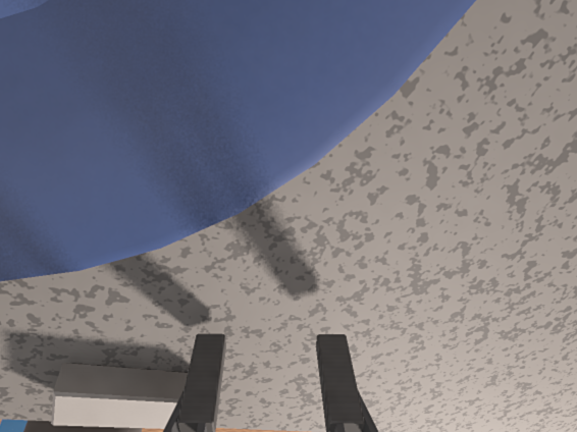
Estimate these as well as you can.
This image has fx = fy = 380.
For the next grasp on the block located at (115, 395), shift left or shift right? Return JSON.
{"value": "left"}
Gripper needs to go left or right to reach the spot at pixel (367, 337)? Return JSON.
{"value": "right"}
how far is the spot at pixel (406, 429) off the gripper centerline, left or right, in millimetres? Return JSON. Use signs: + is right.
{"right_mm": 79}
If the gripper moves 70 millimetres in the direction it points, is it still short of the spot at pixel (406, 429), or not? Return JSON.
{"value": false}
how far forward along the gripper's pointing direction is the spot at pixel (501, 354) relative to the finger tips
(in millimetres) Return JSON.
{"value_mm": 27}
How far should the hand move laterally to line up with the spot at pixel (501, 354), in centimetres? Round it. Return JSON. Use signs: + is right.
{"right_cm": 11}
